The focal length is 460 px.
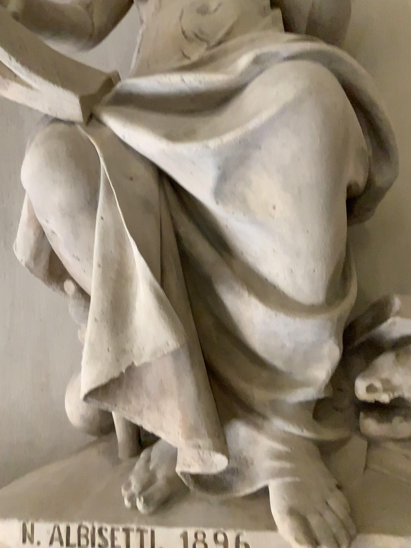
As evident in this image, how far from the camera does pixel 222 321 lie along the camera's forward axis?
1.23m

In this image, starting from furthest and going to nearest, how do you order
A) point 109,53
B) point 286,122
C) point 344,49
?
point 344,49 > point 109,53 > point 286,122

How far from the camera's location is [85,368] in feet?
3.48

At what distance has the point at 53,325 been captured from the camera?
2254 mm

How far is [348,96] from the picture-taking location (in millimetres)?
1222

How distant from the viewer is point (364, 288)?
2.10 m

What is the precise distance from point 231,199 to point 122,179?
279mm

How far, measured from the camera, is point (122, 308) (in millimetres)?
1092

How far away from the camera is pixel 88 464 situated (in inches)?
57.8

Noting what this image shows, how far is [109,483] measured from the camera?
4.44 ft

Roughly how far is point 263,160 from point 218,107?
0.96ft

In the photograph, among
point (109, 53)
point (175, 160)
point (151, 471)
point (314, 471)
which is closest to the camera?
point (175, 160)

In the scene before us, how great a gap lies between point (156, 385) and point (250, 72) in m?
0.82

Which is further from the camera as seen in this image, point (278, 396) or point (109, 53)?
point (109, 53)

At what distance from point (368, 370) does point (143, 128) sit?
2.95ft

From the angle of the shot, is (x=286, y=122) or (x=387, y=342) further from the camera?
(x=387, y=342)

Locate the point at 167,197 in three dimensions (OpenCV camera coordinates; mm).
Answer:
(-102, -196, 1193)

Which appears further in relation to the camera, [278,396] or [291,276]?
[278,396]

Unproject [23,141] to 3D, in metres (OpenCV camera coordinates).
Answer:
(-0.93, -0.67, 2.35)

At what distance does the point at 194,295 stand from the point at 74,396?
693 millimetres

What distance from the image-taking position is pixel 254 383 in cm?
125

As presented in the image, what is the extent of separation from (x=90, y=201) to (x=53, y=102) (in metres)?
0.29

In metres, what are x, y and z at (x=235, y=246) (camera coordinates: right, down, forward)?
(0.07, -0.07, 1.17)
